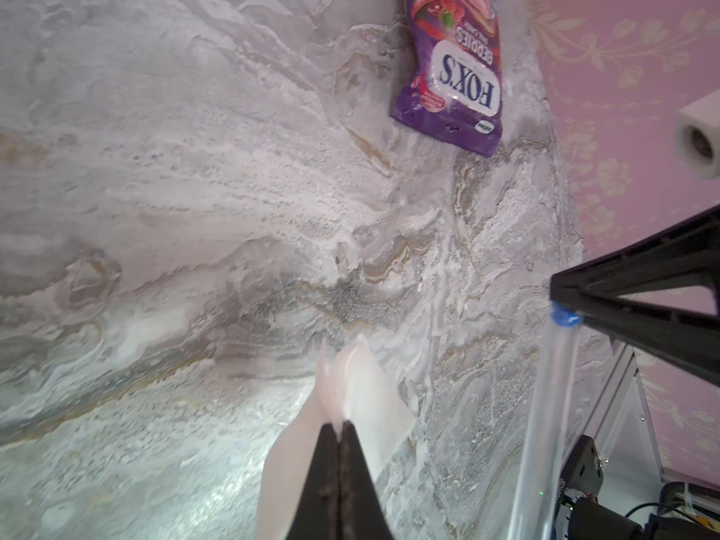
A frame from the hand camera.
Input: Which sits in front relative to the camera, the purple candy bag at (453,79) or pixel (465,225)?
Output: the purple candy bag at (453,79)
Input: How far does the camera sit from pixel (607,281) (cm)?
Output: 16.7 centimetres
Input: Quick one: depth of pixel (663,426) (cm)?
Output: 57.6 centimetres
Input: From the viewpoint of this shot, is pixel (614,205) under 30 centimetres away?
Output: no
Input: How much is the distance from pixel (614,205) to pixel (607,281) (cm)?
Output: 41.8 centimetres
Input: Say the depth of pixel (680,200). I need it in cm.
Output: 43.4 centimetres
